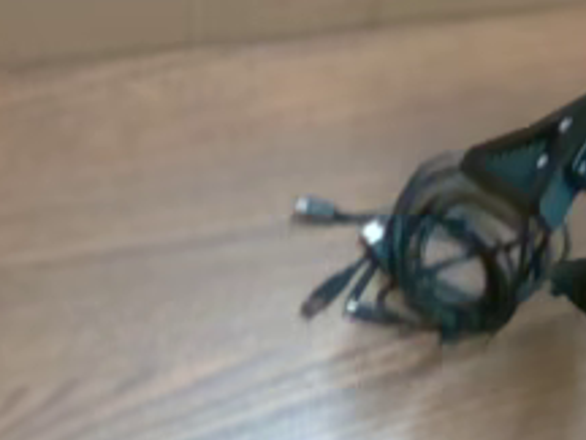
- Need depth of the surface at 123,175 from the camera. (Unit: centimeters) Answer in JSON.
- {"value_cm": 64.3}
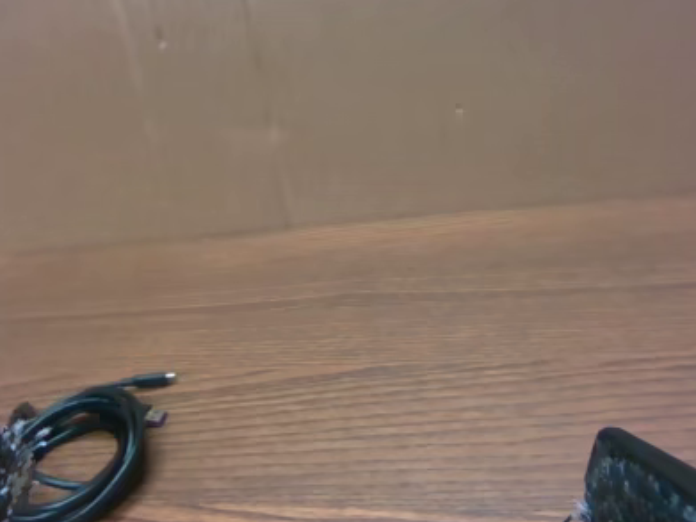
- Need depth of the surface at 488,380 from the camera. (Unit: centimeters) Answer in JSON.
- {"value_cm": 38.8}
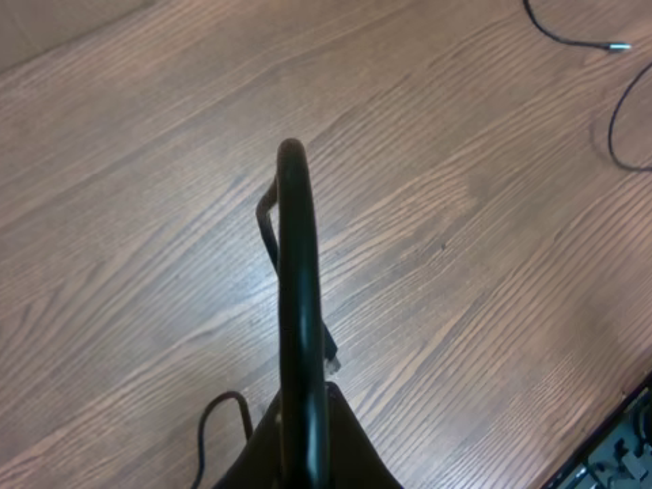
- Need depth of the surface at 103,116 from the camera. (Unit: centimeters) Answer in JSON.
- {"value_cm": 51.1}
